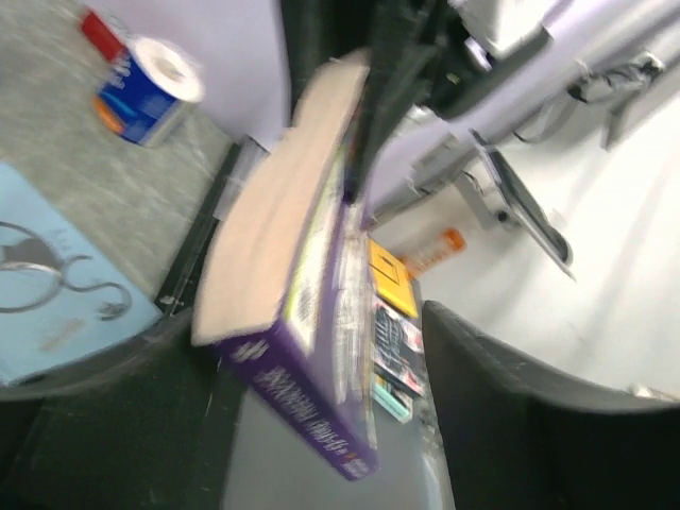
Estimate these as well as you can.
From this vantage point, how far off is the surface at (236, 238)? Reply in plain English.
Answer:
From the lens, the surface at (236, 238) is about 11.5 centimeters away.
checking depth order, the surface at (187, 469) or the surface at (537, 342) nearer the camera? Reply in plain English.
Answer:
Of the surface at (187, 469) and the surface at (537, 342), the lower depth value goes to the surface at (187, 469).
For this image, determine the depth of the surface at (210, 233). Reply in plain English.
Answer:
Looking through the camera, the surface at (210, 233) is about 59.7 centimeters away.
Which is at less depth: the surface at (384, 411) or the surface at (542, 407)? Reply in plain English.
Answer:
Looking at the surface at (384, 411) and the surface at (542, 407), what sits nearer the lens is the surface at (542, 407).
Where along the depth axis is the surface at (395, 19), counting from the camera? Reply in plain English.
Answer:
The surface at (395, 19) lies at roughly 15.3 centimeters from the camera.
